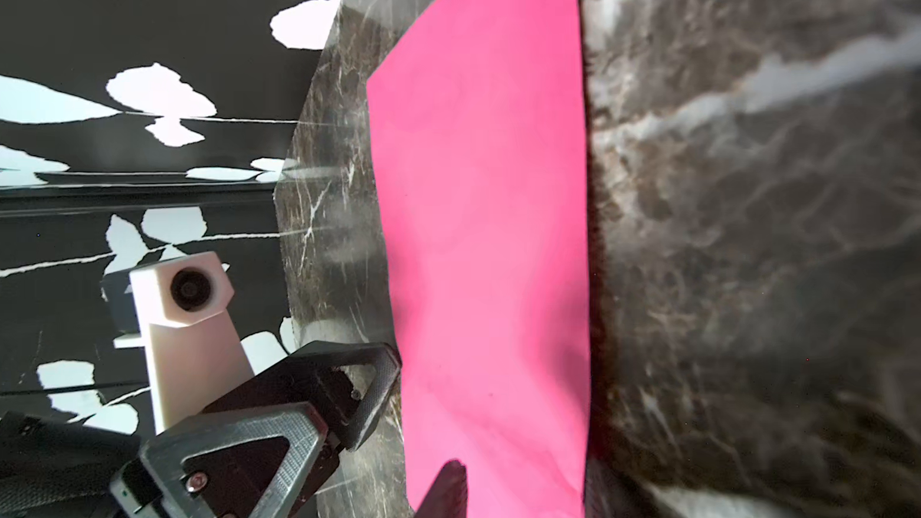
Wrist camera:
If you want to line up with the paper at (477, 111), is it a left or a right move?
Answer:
Left
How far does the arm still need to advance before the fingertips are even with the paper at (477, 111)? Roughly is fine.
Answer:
About 62mm
